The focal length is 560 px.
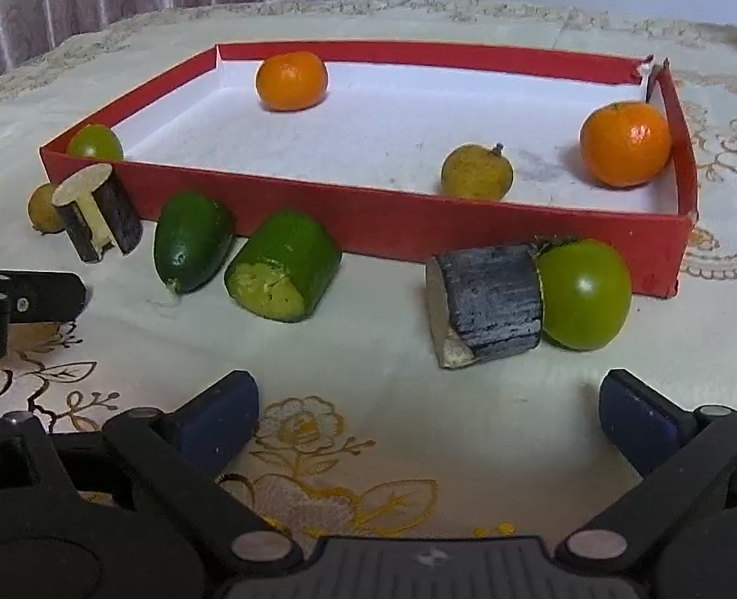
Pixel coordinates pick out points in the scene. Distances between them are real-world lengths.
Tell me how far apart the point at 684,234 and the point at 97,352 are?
214 millimetres

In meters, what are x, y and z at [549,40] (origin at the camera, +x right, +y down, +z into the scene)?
(0.161, -0.232, 0.461)

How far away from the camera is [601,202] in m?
0.25

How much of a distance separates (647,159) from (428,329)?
0.431 feet

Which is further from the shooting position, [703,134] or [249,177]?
[703,134]

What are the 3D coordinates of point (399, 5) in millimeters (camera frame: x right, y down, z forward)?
(31, -346, 614)

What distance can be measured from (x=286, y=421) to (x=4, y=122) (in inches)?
18.06

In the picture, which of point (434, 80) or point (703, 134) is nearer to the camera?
point (703, 134)

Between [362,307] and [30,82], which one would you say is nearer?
[362,307]

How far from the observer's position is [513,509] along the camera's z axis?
0.14 meters

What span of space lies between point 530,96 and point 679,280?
0.602 ft

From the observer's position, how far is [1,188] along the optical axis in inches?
12.88

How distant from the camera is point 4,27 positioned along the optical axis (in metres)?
0.74

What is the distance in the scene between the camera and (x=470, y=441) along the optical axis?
0.517 feet

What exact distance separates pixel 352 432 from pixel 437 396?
0.03 m

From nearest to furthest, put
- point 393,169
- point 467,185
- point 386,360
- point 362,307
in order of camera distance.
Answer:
point 386,360, point 362,307, point 467,185, point 393,169

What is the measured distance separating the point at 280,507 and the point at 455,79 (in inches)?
11.62

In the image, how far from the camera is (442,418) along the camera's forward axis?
6.51 inches

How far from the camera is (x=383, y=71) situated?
36.5cm

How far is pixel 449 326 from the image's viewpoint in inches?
6.41

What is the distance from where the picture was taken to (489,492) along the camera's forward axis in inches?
5.65

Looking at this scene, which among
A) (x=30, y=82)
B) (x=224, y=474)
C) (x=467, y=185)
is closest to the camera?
(x=224, y=474)

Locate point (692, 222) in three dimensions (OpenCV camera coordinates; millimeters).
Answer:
(109, -24, 171)
